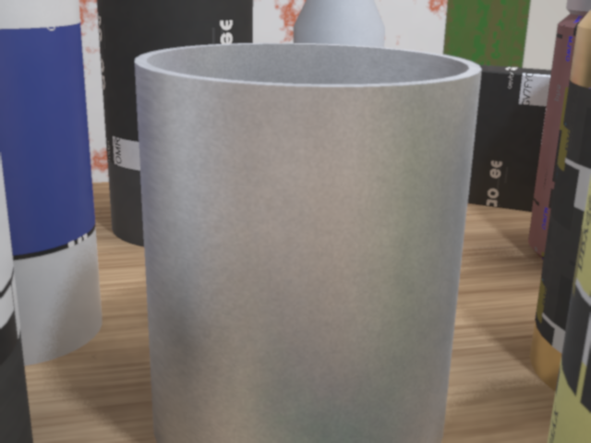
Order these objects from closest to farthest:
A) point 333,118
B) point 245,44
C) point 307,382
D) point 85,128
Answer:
point 333,118, point 307,382, point 245,44, point 85,128

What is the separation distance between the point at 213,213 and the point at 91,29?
0.651 metres

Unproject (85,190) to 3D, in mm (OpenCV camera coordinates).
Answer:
(-75, -11, 259)

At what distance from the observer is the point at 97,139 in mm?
796

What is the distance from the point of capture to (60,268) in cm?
25.3

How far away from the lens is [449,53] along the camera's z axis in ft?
7.369

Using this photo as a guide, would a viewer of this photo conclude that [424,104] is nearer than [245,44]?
Yes

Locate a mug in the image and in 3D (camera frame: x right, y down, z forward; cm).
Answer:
[303, 239], at (0.2, 0.4, 16.5)

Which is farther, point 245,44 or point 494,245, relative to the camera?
point 494,245

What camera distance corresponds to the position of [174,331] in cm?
18.9

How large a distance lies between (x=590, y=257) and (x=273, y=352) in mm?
75

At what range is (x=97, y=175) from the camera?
80.9cm

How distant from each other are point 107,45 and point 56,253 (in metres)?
0.132

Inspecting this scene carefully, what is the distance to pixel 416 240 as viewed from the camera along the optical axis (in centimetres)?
17.4

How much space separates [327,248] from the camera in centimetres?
16.5

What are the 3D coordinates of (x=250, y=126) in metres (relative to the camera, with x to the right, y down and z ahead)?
(-0.010, -0.021, 0.158)

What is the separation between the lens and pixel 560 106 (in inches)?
12.87

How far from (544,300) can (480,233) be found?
14.5cm
